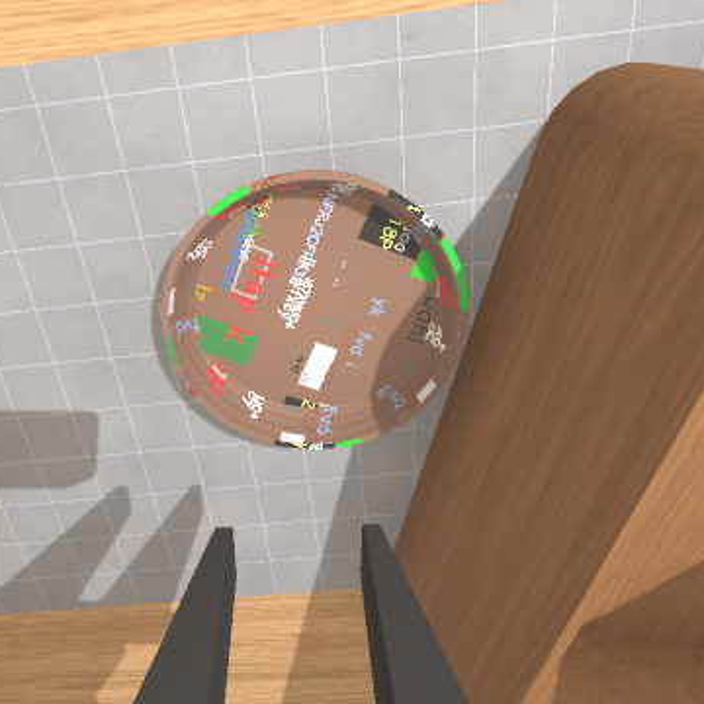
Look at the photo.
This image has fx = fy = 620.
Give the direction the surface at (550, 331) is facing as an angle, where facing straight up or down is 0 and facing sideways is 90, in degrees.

90°.

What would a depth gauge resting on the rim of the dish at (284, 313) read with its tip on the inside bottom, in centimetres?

1.7 cm.

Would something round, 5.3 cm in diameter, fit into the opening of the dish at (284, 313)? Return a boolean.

True

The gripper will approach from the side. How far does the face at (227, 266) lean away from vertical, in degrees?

90°.

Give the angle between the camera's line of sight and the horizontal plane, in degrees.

61°.

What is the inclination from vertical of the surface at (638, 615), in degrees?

90°.

